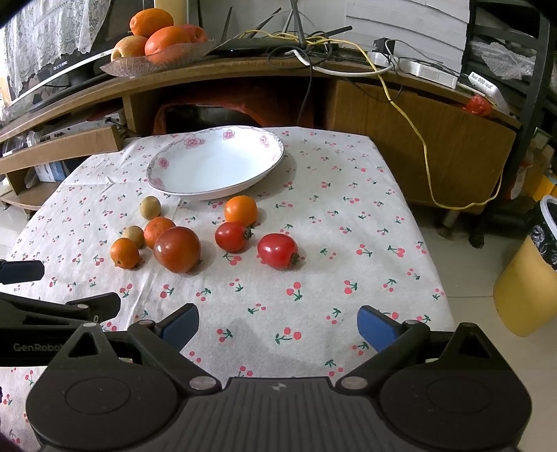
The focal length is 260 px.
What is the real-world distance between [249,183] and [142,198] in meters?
0.159

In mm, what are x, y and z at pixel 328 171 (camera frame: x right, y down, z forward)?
(64, -98, 334)

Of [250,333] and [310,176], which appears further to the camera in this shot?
[310,176]

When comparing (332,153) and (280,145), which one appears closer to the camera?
(280,145)

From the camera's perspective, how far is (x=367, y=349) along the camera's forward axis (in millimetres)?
170

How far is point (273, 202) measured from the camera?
0.290m

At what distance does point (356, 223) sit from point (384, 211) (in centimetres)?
4.3

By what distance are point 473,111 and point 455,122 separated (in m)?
0.055

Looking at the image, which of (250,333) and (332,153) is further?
(332,153)

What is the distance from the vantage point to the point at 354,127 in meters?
0.432

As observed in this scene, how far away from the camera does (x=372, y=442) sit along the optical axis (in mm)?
36

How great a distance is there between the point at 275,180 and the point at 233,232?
0.401 ft

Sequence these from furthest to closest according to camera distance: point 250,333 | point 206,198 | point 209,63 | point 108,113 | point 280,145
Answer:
point 108,113 → point 209,63 → point 280,145 → point 206,198 → point 250,333

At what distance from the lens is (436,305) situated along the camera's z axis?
18.9 centimetres

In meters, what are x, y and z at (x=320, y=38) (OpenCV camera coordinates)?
(0.094, -0.482, 0.452)

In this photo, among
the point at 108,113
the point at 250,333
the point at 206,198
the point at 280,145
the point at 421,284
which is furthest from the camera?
the point at 108,113

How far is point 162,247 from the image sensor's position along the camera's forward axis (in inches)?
8.08

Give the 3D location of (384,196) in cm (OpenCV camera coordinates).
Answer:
(12.8, -5.9, 29.5)

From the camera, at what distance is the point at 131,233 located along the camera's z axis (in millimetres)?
235

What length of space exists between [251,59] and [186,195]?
11.52 inches

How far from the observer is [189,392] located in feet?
0.170

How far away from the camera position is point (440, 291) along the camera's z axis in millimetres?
198

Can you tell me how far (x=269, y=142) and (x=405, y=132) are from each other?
0.885ft
